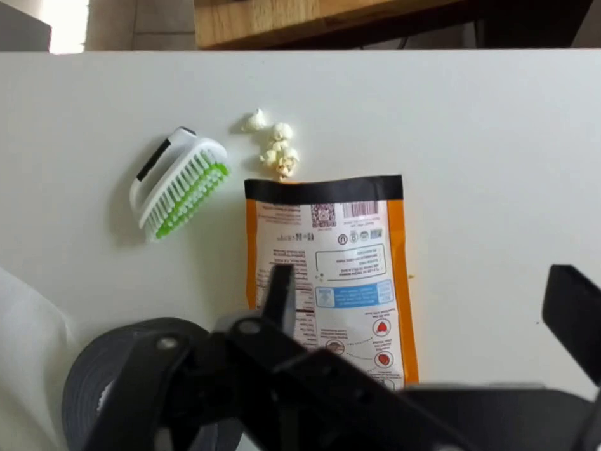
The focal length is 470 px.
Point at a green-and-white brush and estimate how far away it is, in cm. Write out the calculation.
Location: (181, 183)
Edge pixels: (137, 223), (213, 139)
Apparent size = √((213 − 137)² + (223 − 139)²) = 113 px
Real size ≈ 10.2 cm
Distance from the camera = focal length × real size ÷ apparent size = 470 × 10.2 ÷ 113 = 42.4 cm
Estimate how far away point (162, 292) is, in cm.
44.0
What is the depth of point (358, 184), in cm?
34.0
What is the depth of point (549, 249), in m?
0.340
